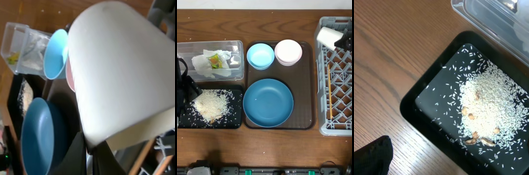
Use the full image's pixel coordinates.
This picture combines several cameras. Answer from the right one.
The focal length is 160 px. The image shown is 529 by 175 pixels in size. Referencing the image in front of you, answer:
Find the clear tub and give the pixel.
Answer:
[506,34]

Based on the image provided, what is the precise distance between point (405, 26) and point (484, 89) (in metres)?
0.20

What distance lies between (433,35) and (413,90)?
11.2 cm

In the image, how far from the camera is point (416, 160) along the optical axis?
31.1 centimetres

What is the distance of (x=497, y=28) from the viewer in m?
0.28

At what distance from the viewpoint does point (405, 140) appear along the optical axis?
0.31 m

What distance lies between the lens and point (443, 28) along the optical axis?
0.31 m

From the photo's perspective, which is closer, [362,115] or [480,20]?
[480,20]

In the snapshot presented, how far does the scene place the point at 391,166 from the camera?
0.32m

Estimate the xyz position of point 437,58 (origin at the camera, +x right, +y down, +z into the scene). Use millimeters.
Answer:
(-7, -56, 306)

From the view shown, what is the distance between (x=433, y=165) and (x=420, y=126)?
0.08m

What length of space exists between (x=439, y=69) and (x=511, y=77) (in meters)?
0.14

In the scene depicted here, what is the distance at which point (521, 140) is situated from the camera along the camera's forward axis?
282 millimetres

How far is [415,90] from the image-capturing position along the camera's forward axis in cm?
30.1

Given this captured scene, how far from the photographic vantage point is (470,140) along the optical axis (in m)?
0.29

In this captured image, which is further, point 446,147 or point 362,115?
point 362,115

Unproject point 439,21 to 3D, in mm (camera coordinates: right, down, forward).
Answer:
(-3, -128, 307)
